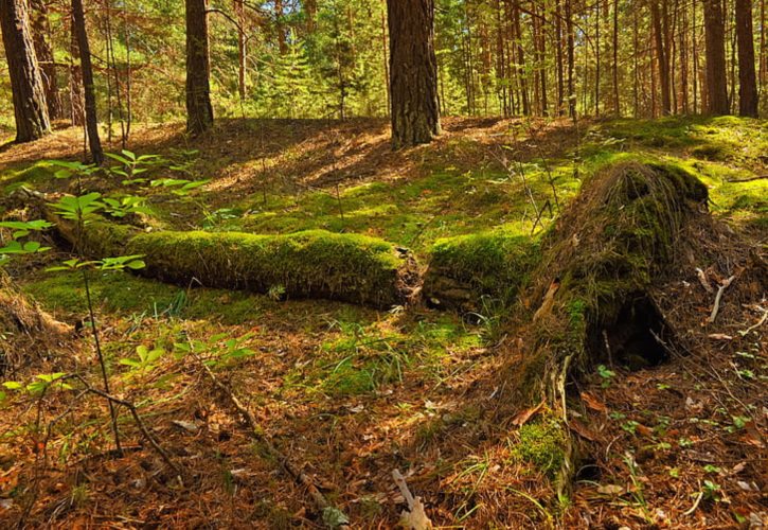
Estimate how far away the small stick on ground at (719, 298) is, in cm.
272.1
